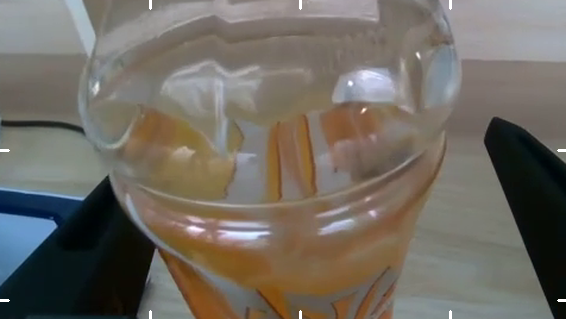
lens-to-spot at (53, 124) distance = 14.6 in
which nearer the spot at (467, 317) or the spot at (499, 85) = the spot at (467, 317)
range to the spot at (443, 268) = 8.5 in
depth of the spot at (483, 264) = 8.4 in
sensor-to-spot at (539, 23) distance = 13.4 in
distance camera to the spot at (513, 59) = 14.6 in
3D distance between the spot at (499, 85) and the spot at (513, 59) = 2.1 in
